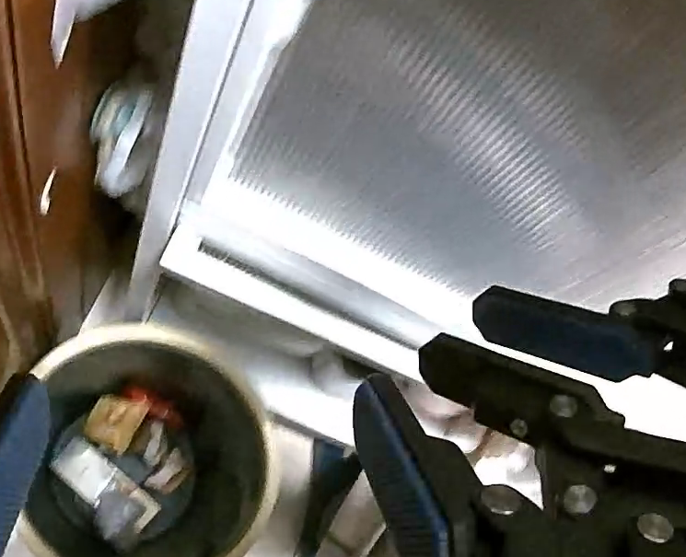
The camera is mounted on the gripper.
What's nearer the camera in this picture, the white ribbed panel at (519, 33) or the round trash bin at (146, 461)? white ribbed panel
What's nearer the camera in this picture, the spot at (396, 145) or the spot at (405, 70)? spot at (405, 70)
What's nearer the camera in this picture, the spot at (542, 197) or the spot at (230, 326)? spot at (542, 197)
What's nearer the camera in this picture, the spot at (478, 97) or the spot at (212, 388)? spot at (478, 97)
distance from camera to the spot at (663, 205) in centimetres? 23.7
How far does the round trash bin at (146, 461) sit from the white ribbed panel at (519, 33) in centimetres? 60.0
